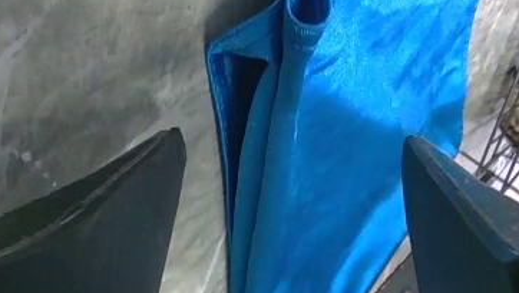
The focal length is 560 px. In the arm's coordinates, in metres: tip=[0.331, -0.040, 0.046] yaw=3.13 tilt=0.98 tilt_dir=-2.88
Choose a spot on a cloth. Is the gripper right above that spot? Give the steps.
Cloth: pixel (350, 66)
Spot straight below the gripper: (187, 92)
Offset right in the picture ≈ 0.090 m
Offset up in the picture ≈ -0.043 m, ignoring height (the point only appears above the landing spot because of the viewpoint)
Picture right, in the arm's axes = (cos(yaw), sin(yaw)) = (cos(3.13), sin(3.13)) = (-1.000, 0.012)
Picture up, in the arm's axes = (-sin(yaw), cos(yaw)) = (-0.012, -1.000)
Move = offset right × picture right + offset up × picture up = 0.090 × (-1.000, 0.012) + (-0.043) × (-0.012, -1.000) = (-0.089, 0.044) m
Target = tip + move = (0.331, -0.040) + (-0.089, 0.044) = (0.242, 0.004) m
Length of the move = √((-0.089)² + 0.044²) = 0.099 m
Lined up (within 0.02 m)? 0.099 ≥ 0.02, so no
